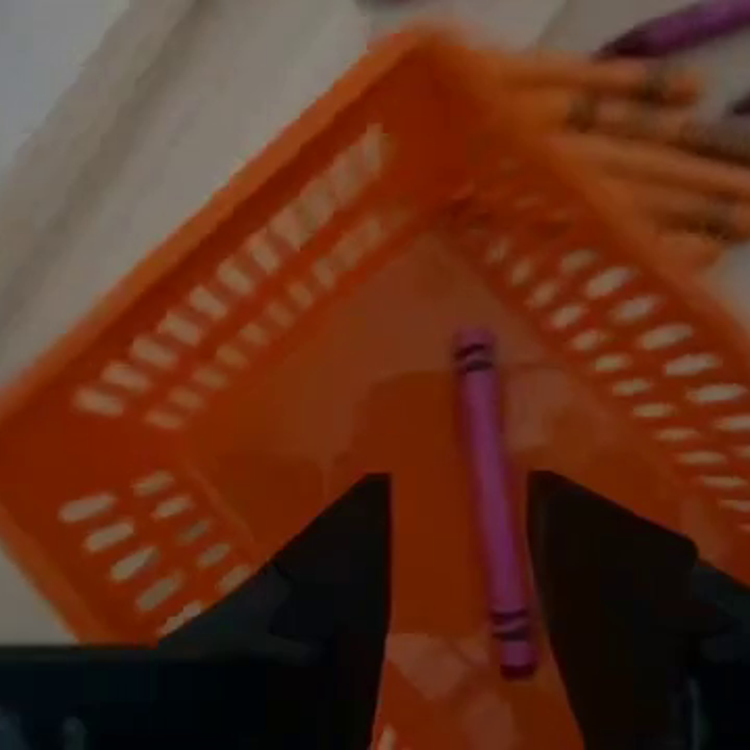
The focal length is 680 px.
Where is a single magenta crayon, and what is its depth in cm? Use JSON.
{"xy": [494, 501], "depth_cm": 15.8}
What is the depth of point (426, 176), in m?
0.148
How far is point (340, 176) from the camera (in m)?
0.127
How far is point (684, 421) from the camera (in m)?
0.146
